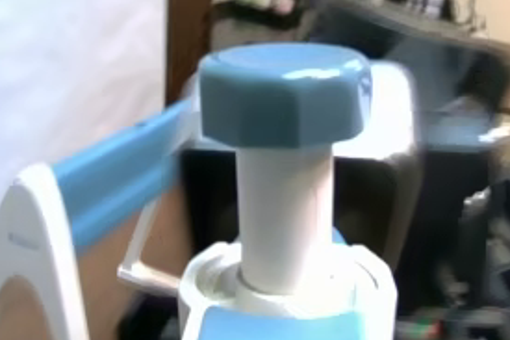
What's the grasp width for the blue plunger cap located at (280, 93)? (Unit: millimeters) About 20 millimeters
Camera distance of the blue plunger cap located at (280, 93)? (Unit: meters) About 0.066 meters
